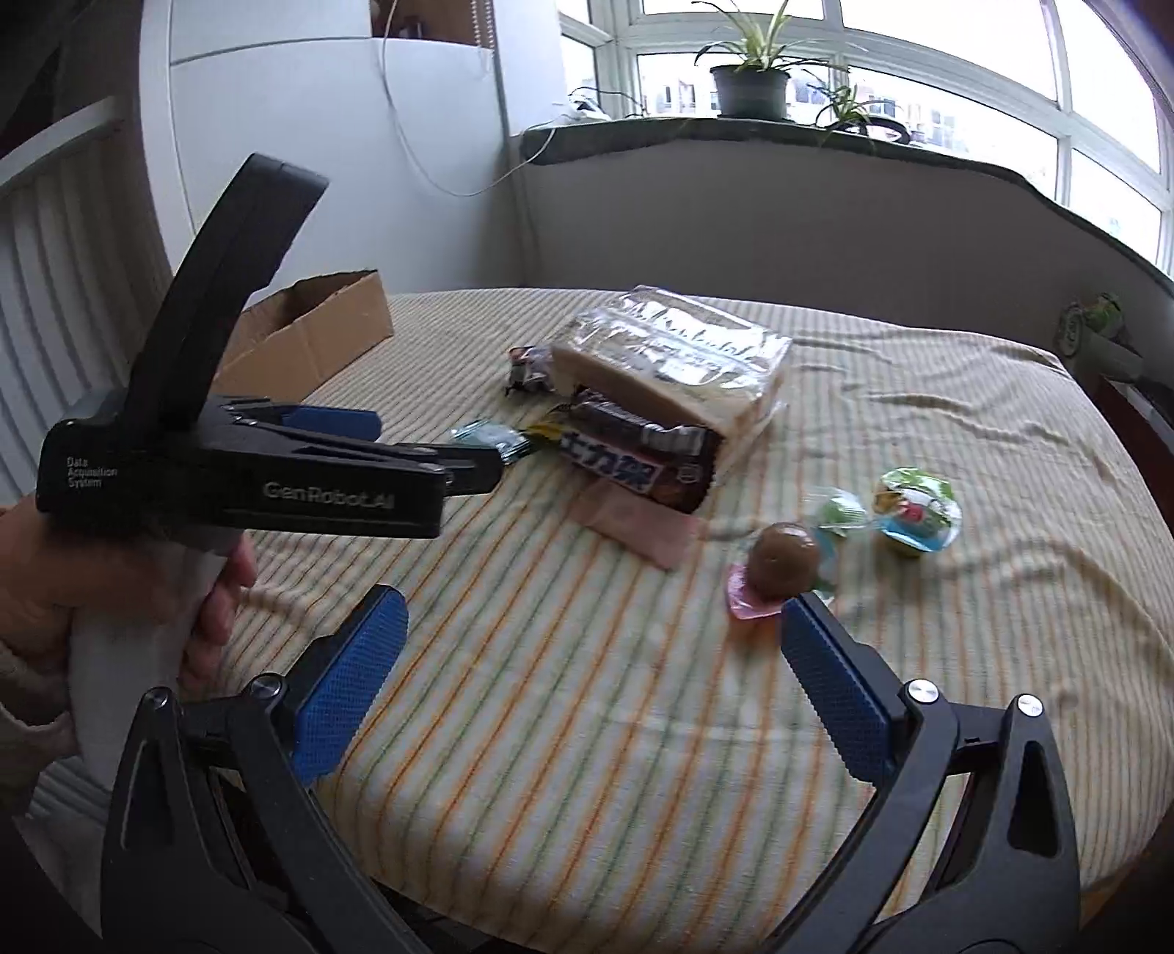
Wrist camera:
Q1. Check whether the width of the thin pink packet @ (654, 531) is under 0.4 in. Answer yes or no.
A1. No

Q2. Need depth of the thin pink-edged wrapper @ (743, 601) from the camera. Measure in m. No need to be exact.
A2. 0.14 m

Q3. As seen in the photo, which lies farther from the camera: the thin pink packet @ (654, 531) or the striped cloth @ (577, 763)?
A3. The thin pink packet

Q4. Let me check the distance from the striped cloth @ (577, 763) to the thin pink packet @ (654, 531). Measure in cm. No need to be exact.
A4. 9 cm

